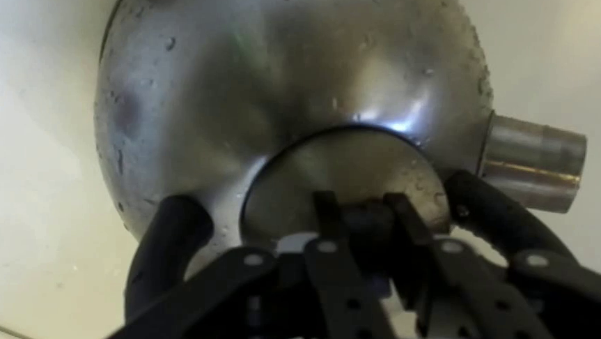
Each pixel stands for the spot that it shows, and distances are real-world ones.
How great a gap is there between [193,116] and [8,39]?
0.159 m

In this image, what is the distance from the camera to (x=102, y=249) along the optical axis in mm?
323

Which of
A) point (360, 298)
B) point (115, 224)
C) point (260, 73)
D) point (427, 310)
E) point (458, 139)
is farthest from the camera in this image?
point (115, 224)

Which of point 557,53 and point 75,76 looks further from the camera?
point 557,53

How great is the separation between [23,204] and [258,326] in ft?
0.776

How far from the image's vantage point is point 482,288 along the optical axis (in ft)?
0.351

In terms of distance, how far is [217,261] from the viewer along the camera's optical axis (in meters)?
0.119

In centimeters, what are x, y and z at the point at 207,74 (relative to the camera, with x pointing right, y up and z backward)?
(-2.9, 2.9, -15.7)

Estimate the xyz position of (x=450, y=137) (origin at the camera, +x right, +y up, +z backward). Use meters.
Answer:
(0.051, 0.011, -0.178)

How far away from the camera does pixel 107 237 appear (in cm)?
32.0

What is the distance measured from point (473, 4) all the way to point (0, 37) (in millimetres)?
269

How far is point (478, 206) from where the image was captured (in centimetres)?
16.6

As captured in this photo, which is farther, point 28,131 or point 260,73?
point 28,131

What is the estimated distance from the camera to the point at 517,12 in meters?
0.330

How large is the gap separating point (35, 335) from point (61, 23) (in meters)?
0.213

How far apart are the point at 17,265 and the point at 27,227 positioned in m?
0.029

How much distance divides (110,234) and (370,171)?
0.723 ft

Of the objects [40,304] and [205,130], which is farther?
[40,304]

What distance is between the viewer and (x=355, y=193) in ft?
0.510

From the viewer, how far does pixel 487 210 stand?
0.163 meters

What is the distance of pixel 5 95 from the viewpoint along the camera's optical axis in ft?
0.872

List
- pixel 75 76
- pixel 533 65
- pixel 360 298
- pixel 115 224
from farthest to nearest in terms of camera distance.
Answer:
pixel 533 65 > pixel 115 224 > pixel 75 76 > pixel 360 298

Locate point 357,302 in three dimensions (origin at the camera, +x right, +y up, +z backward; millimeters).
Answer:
(11, -26, -99)
